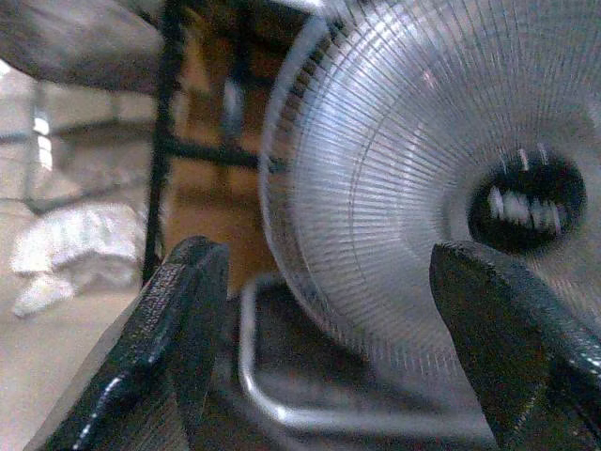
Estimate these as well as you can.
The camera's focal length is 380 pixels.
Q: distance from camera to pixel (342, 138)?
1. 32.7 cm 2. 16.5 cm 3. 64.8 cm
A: 1. 32.7 cm
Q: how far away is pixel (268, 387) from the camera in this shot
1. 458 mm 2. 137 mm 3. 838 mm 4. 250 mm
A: 1. 458 mm
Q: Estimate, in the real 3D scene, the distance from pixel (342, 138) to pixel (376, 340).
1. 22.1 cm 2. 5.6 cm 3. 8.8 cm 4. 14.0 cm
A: 1. 22.1 cm
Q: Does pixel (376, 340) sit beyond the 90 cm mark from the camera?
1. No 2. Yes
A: 1. No
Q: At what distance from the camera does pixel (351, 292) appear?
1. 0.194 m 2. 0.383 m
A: 2. 0.383 m
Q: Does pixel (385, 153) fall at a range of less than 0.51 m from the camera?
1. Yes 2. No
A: 1. Yes
